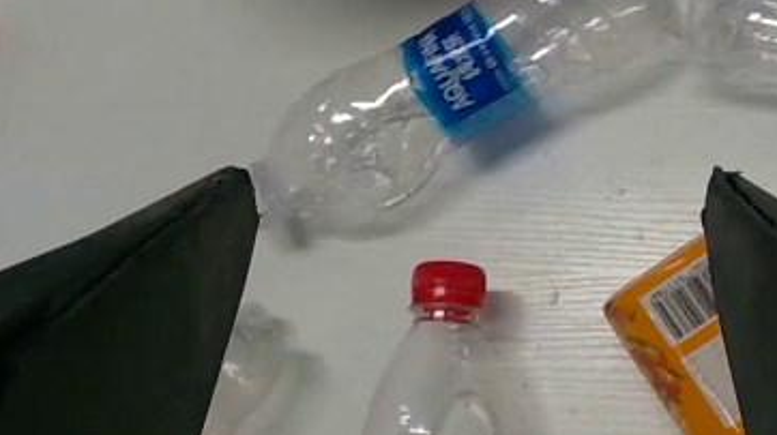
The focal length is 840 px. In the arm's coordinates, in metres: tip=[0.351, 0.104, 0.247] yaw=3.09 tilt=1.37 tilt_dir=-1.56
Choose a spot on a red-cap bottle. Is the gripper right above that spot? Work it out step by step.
Red-cap bottle: at (438, 429)
Spot straight below the gripper: (648, 354)
Offset right in the picture ≈ -0.086 m
Offset up in the picture ≈ -0.020 m
Picture right, in the arm's axes = (cos(yaw), sin(yaw)) = (cos(3.09), sin(3.09)) = (-0.999, 0.052)
Picture up, in the arm's axes = (-sin(yaw), cos(yaw)) = (-0.052, -0.999)
Move = offset right · picture right + offset up · picture up = -0.086 · (-0.999, 0.052) + (-0.020) · (-0.052, -0.999) = (0.087, 0.016) m
Goal = tip + move = (0.351, 0.104) + (0.087, 0.016) = (0.438, 0.120) m
Length of the move = √(0.087² + 0.016²) = 0.088 m
Lined up (within 0.02 m)? 0.088 ≥ 0.02, so no
